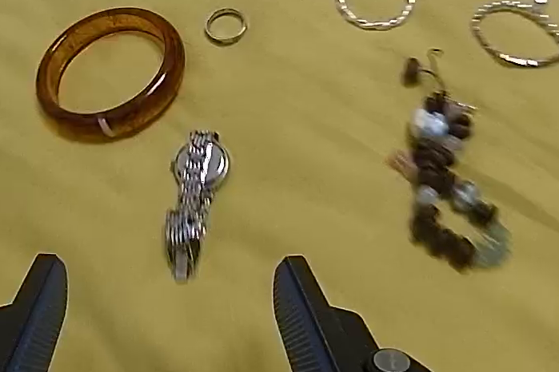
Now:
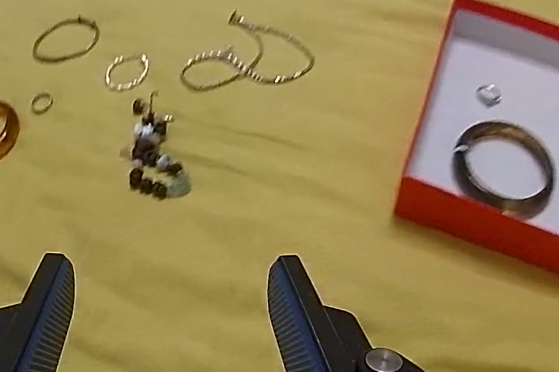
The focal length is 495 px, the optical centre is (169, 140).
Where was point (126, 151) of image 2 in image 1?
[400, 159]
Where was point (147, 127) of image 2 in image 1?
[437, 119]
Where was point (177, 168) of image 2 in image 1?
[488, 215]
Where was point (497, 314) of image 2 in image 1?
out of view
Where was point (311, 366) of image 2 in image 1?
on the gripper
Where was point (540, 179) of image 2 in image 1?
out of view
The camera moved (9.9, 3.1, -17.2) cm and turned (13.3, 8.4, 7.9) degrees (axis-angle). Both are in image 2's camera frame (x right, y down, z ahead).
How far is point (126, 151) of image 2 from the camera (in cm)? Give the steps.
Match in image 1: (400, 159)
Lens distortion: too large to triangulate
Depth ≈ 36.0 cm
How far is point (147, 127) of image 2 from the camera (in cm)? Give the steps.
Match in image 1: (437, 119)
Lens distortion: too large to triangulate
Depth ≈ 36.6 cm
